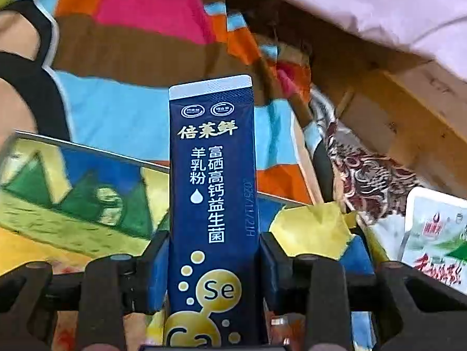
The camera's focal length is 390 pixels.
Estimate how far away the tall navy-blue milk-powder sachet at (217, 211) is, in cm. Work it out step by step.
True size ≈ 3.2 cm
Edge pixels: (170, 214), (258, 210)
Size in the image = √((258 - 170)² + (214 - 210)²) = 88 px
Depth = focal length × true size / size in the image = 390 × 3.2 / 88 = 14.2 cm
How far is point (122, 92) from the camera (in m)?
0.378
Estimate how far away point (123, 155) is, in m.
0.334
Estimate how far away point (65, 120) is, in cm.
33.9
